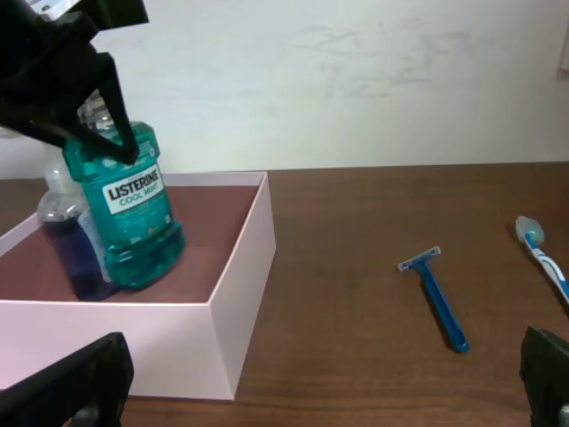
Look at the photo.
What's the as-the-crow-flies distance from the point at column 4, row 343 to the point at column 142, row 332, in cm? around 10.4cm
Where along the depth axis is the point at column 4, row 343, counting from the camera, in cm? around 26.6cm
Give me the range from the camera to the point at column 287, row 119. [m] around 0.595m
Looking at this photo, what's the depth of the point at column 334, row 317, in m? around 0.334m
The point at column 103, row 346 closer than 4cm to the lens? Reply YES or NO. NO
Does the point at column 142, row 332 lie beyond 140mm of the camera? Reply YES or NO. YES
